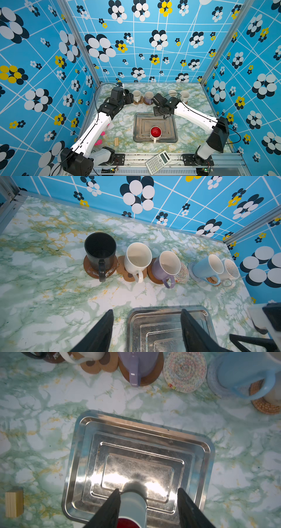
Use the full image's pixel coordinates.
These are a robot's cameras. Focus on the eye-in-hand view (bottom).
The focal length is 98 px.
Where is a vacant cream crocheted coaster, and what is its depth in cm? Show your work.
Position in the image: (184, 372)
Edge pixels: (162, 372), (206, 372)
Span in pixels = 206 − 162 = 44 px
True span ≈ 10.8 cm
Depth = focal length × true span / span in pixels = 98 × 10.8 / 44 = 24.1 cm
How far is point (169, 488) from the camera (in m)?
0.252
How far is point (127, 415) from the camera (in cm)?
25.5
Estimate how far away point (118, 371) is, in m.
0.252
